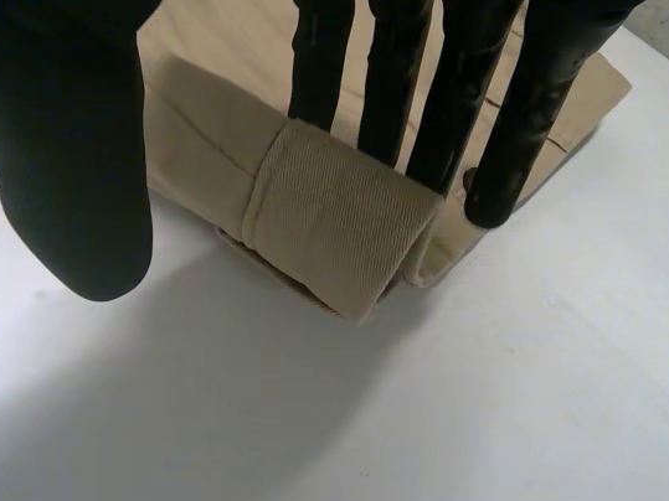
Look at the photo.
[request] Checking: how far is the point at x=489, y=445 from my camera right now? A rough figure will do. Say it as you would aloud.
[reply] Sixteen centimetres
[request] The point at x=454, y=487 — depth? A rough figure will do. Say it as you would aloud.
[reply] Fifteen centimetres
[request] Estimate how far from the lens the point at x=600, y=127 is. A rough figure will do. Say it as you would aloud.
[reply] Thirty-seven centimetres
[request] Depth estimate for the point at x=505, y=295, please. A rough figure will do. Say it as you would aloud.
[reply] Twenty-one centimetres
[request] Can you tell how far the point at x=655, y=316 is from the camera? A rough figure will do. Say it as you would aloud.
[reply] Twenty-five centimetres
[request] Tell me if the point at x=293, y=445 is nearer to the camera than 23 centimetres.
[reply] Yep
[request] Tell me the distance from the viewpoint to the point at x=397, y=445. A rough figure will do. Say it as you would aloud.
[reply] Fifteen centimetres
[request] Determine the distance from the point at x=655, y=316 to the point at x=293, y=445. A rough figure will do. Say it as you would aloud.
[reply] Twenty-one centimetres
